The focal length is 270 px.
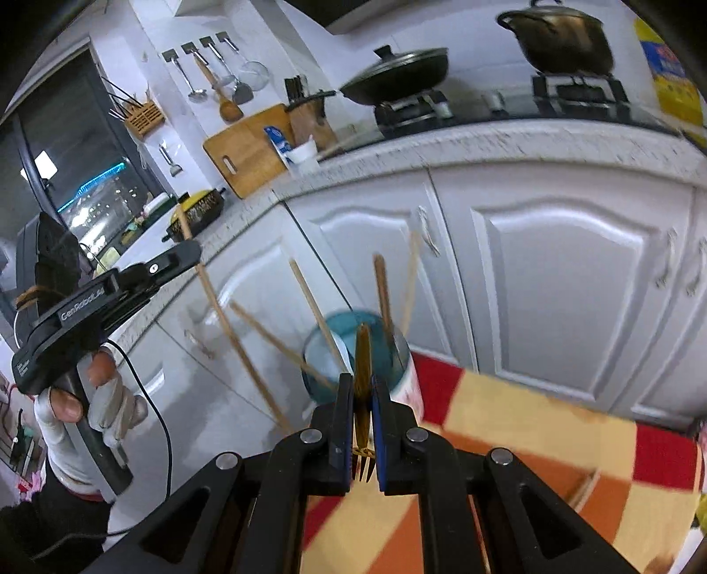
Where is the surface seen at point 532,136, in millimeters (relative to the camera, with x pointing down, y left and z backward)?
(-218, -217, -230)

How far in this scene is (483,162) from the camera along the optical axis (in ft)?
1.05

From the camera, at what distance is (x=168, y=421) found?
0.57m

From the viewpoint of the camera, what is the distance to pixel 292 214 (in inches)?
28.97

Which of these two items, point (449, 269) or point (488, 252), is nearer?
point (488, 252)

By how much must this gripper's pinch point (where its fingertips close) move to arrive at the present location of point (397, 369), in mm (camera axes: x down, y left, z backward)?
(24, -43, -155)

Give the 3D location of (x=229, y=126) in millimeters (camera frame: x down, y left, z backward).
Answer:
(-706, 477, -764)

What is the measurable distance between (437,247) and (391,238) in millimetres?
111

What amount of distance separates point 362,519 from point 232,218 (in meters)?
0.67

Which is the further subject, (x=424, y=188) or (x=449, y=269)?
(x=449, y=269)

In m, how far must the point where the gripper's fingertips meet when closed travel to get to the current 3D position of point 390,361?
0.19

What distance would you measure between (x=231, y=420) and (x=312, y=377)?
0.57 m

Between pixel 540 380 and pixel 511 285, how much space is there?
13.60 inches

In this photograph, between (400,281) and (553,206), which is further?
(400,281)

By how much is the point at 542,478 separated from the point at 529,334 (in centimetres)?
39.1

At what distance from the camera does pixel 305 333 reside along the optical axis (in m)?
0.86

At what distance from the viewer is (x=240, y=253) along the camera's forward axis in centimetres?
64.8

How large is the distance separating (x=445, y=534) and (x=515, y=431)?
292 millimetres

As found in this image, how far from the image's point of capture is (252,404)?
75.6cm

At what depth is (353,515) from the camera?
10.70 inches

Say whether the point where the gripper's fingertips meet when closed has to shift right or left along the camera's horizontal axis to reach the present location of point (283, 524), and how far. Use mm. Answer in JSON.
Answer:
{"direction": "left", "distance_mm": 18}

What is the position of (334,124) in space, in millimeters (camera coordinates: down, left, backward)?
(-763, 88, -907)

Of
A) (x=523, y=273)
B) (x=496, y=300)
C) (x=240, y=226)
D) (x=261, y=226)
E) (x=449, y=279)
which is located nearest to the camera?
(x=523, y=273)

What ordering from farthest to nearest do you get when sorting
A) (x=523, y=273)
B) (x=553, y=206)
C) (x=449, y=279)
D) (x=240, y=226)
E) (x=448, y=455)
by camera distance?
(x=240, y=226) > (x=449, y=279) > (x=523, y=273) > (x=553, y=206) > (x=448, y=455)

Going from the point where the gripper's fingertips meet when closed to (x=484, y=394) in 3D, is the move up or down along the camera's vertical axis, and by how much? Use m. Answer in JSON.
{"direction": "down", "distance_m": 0.070}

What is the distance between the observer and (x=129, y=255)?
80.3 cm

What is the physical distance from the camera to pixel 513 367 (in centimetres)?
65.0
